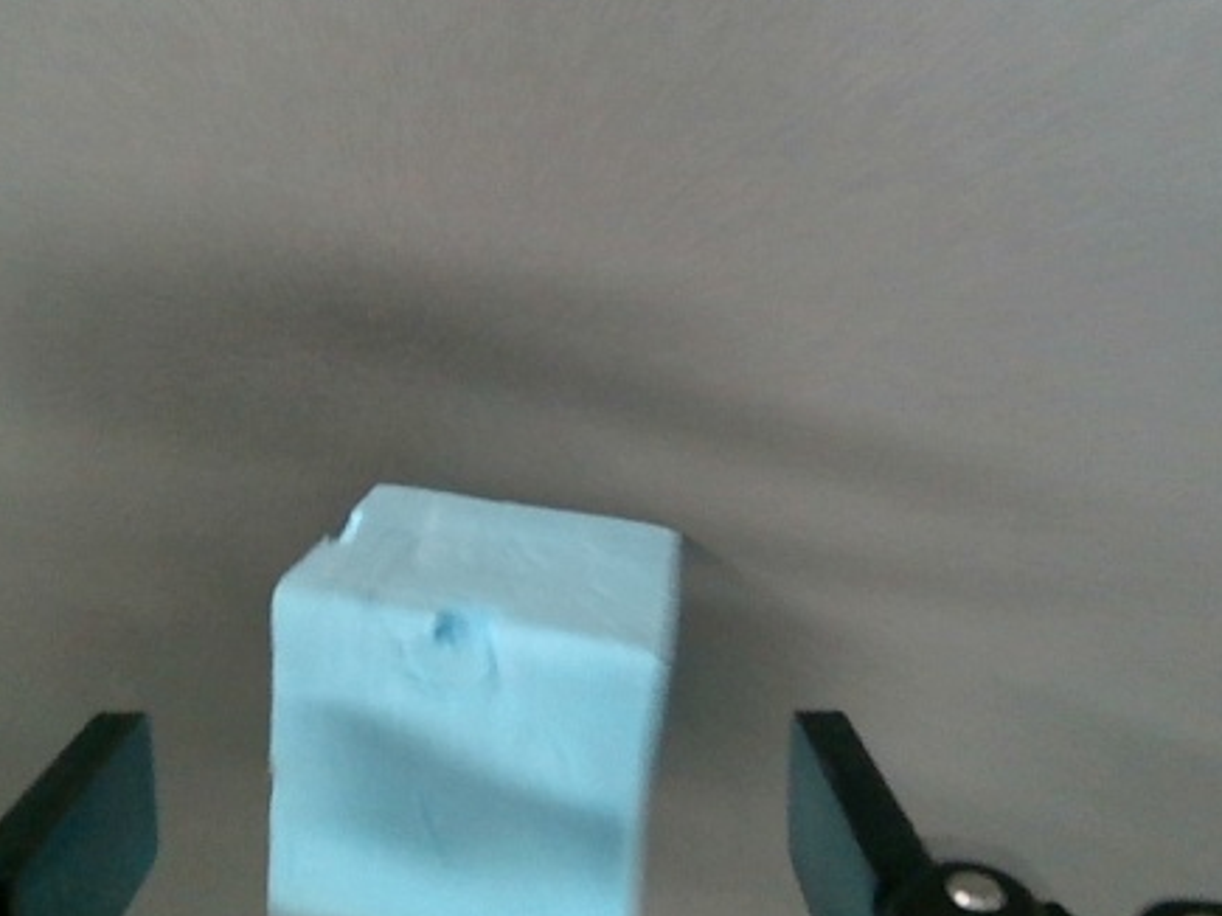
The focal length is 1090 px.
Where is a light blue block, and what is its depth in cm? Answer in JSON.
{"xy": [467, 644], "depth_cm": 15.6}
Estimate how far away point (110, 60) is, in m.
0.217
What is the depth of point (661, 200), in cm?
20.7
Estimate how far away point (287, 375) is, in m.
0.224
